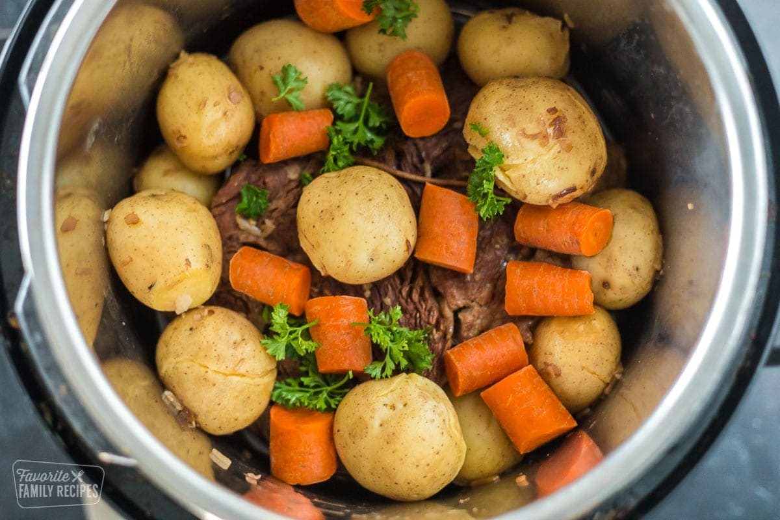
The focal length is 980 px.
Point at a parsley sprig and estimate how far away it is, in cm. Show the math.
Location: (397, 344)
Edge pixels: (368, 311), (421, 374)
Size in pixels = √((421 - 368)² + (374 - 311)²) = 82 px
Physical size ≈ 3.0 cm
Distance from the camera = focal length × physical size / size in pixels = 980 × 3.0 / 82 = 35.9 cm
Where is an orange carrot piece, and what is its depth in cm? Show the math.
Location: (527, 409)
Edge pixels: (498, 382), (557, 436)
Size in pixels = √((557 - 498)² + (436 - 382)²) = 80 px
Physical size ≈ 2.9 cm
Distance from the camera = focal length × physical size / size in pixels = 980 × 2.9 / 80 = 35.5 cm
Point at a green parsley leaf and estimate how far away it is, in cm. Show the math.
Location: (311, 388)
Edge pixels: (272, 391), (350, 387)
Size in pixels = √((350 - 272)² + (391 - 387)²) = 78 px
Physical size ≈ 2.9 cm
Distance from the camera = focal length × physical size / size in pixels = 980 × 2.9 / 78 = 36.4 cm
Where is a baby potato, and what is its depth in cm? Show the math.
Location: (538, 139)
Edge pixels: (480, 90), (593, 184)
Size in pixels = √((593 - 480)² + (184 - 90)²) = 147 px
Physical size ≈ 5.2 cm
Distance from the camera = focal length × physical size / size in pixels = 980 × 5.2 / 147 = 34.7 cm
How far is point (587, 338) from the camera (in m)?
0.359
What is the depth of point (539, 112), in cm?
34.3
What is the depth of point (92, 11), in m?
0.314
